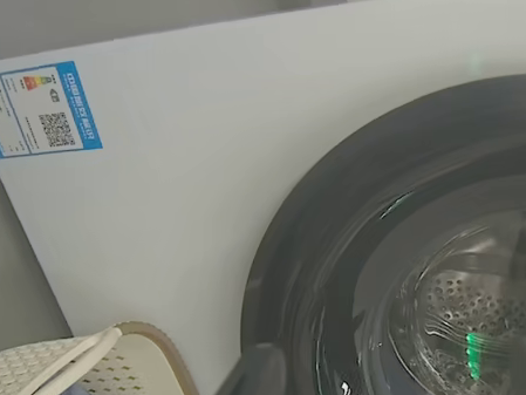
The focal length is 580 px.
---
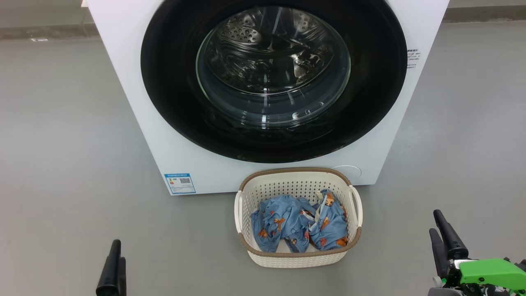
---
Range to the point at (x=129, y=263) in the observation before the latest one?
53.0 centimetres
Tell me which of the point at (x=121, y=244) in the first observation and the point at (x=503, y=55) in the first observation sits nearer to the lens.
the point at (x=503, y=55) in the first observation
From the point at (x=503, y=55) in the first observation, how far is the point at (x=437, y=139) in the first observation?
6.9 centimetres
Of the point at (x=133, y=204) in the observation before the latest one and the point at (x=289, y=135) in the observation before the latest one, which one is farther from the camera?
the point at (x=133, y=204) in the observation before the latest one
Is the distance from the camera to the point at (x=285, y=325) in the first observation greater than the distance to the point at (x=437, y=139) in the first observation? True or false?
true
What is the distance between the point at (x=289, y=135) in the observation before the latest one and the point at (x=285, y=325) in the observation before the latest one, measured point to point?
14.8 centimetres
